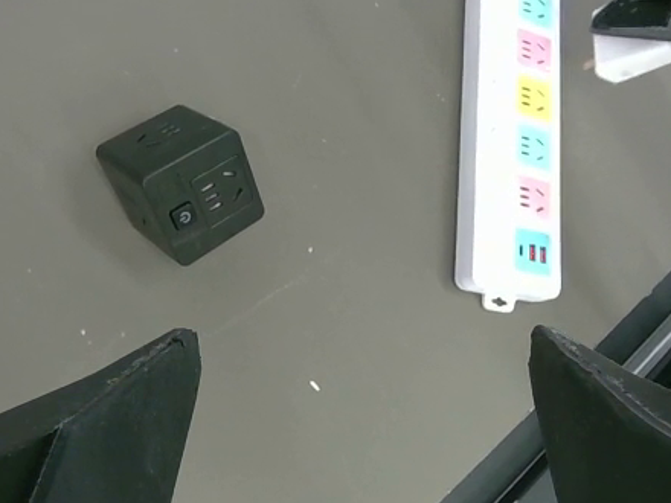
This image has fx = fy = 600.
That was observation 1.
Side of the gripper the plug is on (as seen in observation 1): left
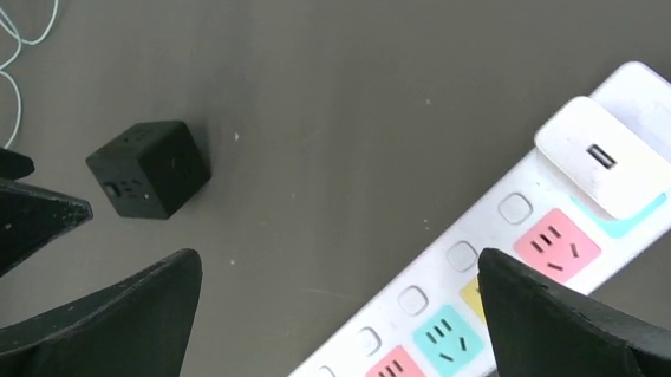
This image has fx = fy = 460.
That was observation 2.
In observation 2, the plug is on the right.
